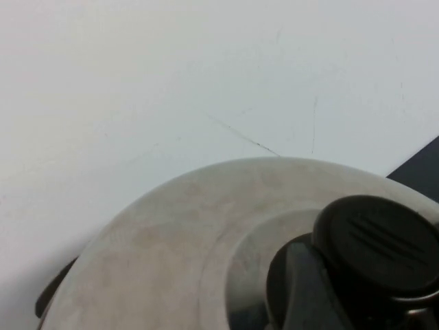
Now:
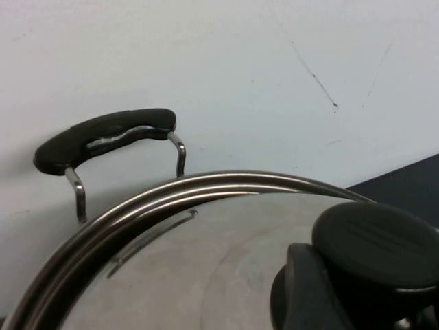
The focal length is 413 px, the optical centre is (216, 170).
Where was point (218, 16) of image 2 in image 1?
[165, 132]
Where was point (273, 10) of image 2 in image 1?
[210, 111]
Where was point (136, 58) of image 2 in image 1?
[105, 188]
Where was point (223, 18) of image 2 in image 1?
[170, 131]
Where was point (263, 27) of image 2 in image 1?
[205, 126]
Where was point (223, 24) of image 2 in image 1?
[171, 136]
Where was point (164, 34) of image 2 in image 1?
[123, 161]
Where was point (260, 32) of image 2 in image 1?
[204, 131]
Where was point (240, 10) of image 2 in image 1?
[182, 121]
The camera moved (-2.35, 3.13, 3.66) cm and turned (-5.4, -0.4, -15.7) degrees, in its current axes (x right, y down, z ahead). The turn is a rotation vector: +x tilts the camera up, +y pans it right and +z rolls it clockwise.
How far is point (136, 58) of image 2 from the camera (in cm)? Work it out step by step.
Same point in image 1: (105, 188)
Lens distortion: small
Without the rotation = (105, 188) rotated by (5.4, 0.4, 15.7) degrees = (112, 119)
Parallax in y = 119 - 58 = 61 px
Pixels from centre = 119 - 170 = -51 px
Depth = (focal length · move down - pixels from centre · move ahead) / parallax = (413 · 3.13 - (-51) · 3.66) / 61 = (1292.69 - (-186.66)) / 61 = 1479.35 / 61 = 24.3 cm
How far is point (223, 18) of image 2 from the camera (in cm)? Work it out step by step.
Same point in image 1: (170, 131)
Lens distortion: small
Without the rotation = (170, 131) rotated by (5.4, 0.4, 15.7) degrees = (190, 81)
Parallax in y = 81 - 18 = 63 px
Pixels from centre = 81 - 170 = -89 px
Depth = (focal length · move down - pixels from centre · move ahead) / parallax = (413 · 3.13 - (-89) · 3.66) / 63 = (1292.69 - (-325.74)) / 63 = 1618.43 / 63 = 25.7 cm
